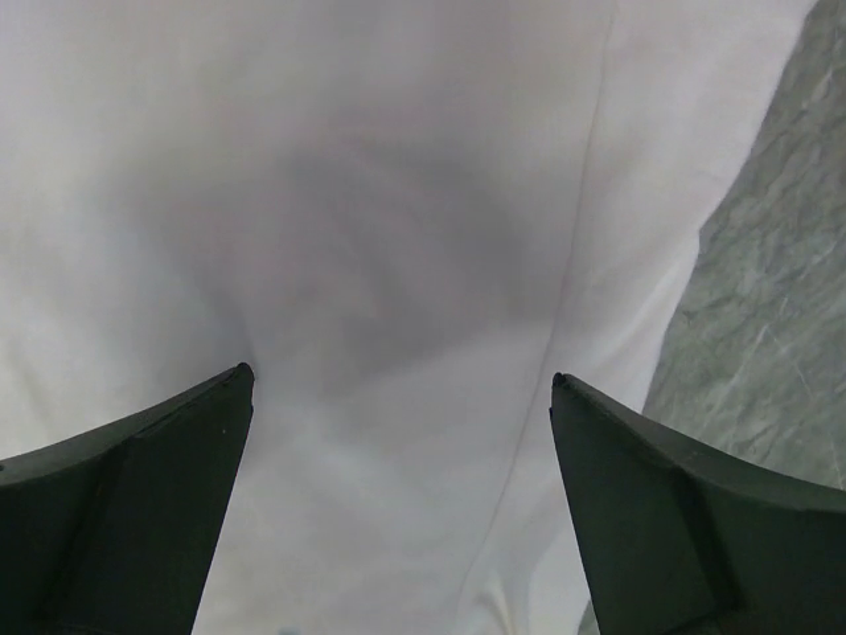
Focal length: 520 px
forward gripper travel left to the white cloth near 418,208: 5.1 centimetres
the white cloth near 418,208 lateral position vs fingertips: 0.4 centimetres right
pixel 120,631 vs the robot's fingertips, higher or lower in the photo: lower
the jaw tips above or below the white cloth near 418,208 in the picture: below
